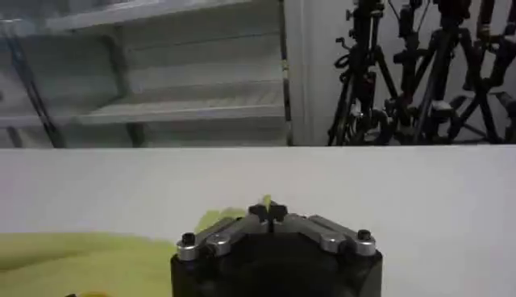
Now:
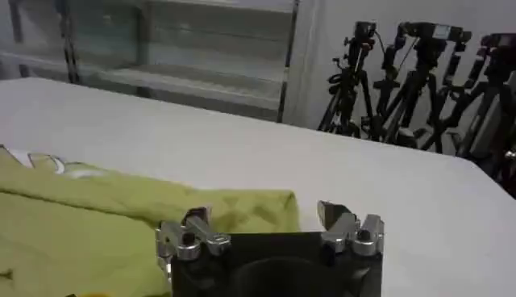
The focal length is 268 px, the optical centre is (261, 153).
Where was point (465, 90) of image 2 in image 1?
[505, 38]
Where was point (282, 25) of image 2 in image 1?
[268, 15]
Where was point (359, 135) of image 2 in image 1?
[385, 123]
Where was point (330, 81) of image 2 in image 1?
[336, 65]
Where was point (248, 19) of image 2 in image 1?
[228, 18]
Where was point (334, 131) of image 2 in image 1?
[355, 123]
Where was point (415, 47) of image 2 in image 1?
[435, 1]
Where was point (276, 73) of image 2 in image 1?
[274, 70]
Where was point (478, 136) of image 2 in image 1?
out of view
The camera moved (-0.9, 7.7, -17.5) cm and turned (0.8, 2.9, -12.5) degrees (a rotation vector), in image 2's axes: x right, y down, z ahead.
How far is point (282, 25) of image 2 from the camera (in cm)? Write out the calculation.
Match in image 1: (268, 15)
Lens distortion: small
With the camera's turn undone = (268, 15) rotated by (-0.8, -2.9, 12.5) degrees = (284, 23)
Parallax in x = 284 - 282 = 2 px, too small to triangulate
Depth: about 131.4 cm
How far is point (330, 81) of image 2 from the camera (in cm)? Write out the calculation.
Match in image 1: (336, 65)
Lens distortion: small
With the camera's turn undone = (336, 65) rotated by (-0.8, -2.9, 12.5) degrees = (338, 87)
Parallax in x = 338 - 330 = 8 px, too small to triangulate
Depth: about 126.9 cm
